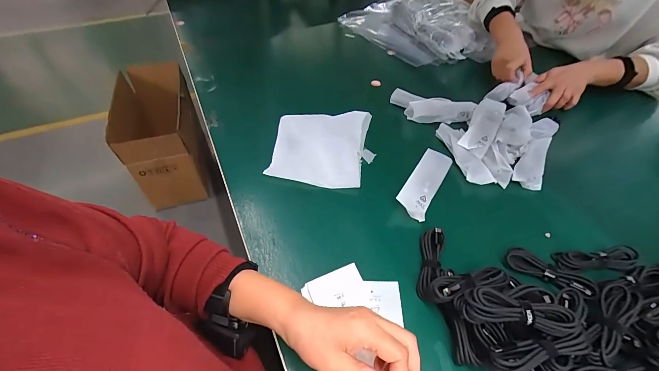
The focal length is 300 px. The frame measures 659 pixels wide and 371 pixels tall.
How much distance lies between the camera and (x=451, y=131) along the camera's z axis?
595 millimetres

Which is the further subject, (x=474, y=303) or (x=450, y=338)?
(x=450, y=338)

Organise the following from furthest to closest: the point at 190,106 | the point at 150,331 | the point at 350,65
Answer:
the point at 190,106 > the point at 350,65 > the point at 150,331

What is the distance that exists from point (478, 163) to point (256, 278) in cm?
42.0

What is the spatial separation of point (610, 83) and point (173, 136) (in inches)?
52.78

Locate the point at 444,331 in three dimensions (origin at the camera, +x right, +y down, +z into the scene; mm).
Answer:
(143, 182, 380)

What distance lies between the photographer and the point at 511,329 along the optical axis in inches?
14.04

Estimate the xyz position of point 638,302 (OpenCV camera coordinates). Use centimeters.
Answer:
(36.2, 13.7, 35.5)

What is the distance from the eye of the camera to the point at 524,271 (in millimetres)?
422

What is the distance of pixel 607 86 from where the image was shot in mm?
673

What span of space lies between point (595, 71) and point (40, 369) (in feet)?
3.093

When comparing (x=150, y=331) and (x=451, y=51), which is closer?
(x=150, y=331)

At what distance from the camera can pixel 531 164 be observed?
1.767 ft

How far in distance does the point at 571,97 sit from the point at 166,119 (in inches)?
66.90

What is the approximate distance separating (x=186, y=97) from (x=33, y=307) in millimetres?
1847

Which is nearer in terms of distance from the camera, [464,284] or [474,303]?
[474,303]

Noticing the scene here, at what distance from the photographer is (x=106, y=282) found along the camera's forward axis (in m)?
0.219

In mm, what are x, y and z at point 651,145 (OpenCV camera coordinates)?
(734, -91, 692)

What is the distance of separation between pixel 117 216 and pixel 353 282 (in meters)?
0.272

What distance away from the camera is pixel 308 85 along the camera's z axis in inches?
48.49

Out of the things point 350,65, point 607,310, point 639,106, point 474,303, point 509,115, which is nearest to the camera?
point 474,303

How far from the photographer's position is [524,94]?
658 mm

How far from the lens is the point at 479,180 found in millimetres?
522
